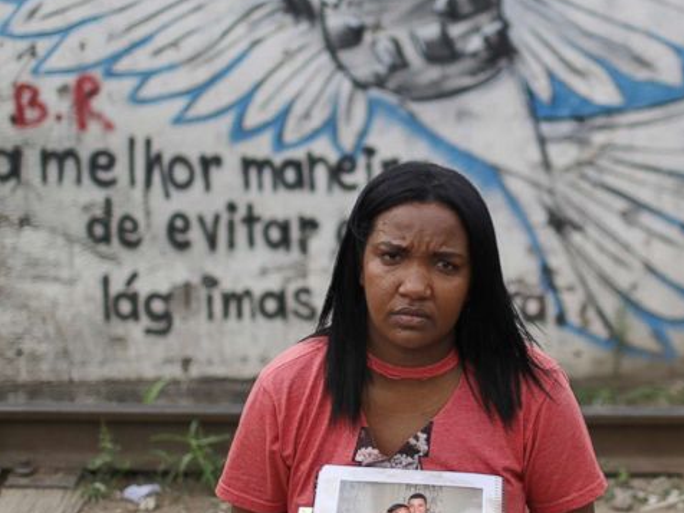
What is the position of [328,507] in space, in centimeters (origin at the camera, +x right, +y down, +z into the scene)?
(-2, 44, 174)

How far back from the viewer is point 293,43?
5.17 meters

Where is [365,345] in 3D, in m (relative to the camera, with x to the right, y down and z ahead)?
(0.05, 0.17, 1.91)

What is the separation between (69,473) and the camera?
405 cm

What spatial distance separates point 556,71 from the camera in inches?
201

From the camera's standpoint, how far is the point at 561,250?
205 inches

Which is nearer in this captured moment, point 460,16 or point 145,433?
point 145,433

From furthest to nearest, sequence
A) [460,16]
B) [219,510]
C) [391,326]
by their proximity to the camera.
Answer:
[460,16] → [219,510] → [391,326]

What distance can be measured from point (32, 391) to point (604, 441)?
122 inches

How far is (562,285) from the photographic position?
5.21 m

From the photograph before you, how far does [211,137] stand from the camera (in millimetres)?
5285

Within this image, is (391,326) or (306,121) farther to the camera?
(306,121)

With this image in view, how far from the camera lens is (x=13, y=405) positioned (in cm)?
419

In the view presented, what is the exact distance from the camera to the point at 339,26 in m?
5.13

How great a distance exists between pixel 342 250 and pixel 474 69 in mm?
3408

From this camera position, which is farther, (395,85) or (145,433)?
(395,85)

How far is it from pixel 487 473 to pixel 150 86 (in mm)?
3912

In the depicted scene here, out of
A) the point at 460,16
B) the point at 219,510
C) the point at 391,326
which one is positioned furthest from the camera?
the point at 460,16

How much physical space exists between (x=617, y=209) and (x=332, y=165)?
1.58 meters

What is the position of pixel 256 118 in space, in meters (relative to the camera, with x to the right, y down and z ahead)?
(-0.46, -0.75, 5.26)

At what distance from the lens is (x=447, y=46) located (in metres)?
5.11

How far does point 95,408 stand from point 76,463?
22 centimetres

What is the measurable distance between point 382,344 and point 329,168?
344 cm
